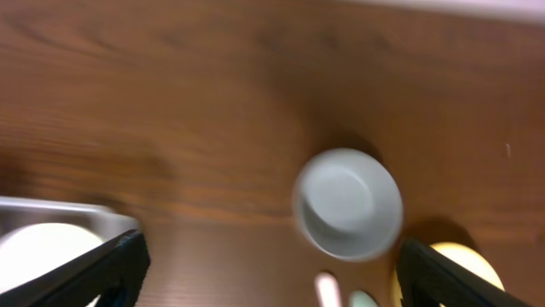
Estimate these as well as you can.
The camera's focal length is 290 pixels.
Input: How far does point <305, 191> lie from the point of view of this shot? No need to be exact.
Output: Around 36 centimeters
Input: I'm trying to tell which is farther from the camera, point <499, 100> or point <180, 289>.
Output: Point <499, 100>
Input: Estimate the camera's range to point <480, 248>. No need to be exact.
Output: Around 37 centimeters
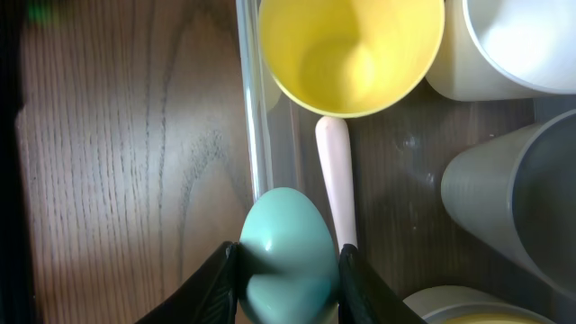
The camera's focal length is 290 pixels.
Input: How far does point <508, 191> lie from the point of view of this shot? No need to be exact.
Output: Around 11 centimeters
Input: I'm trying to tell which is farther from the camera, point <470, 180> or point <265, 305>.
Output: Point <470, 180>
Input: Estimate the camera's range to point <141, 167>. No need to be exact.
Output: Around 22 centimeters
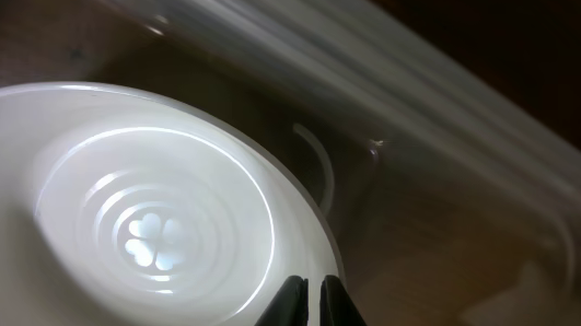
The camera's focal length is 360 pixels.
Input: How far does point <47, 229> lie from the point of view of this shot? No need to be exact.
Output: Around 14 centimeters
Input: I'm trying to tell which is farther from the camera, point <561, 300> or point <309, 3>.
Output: Point <561, 300>
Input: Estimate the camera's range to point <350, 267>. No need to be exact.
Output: Around 15 centimeters
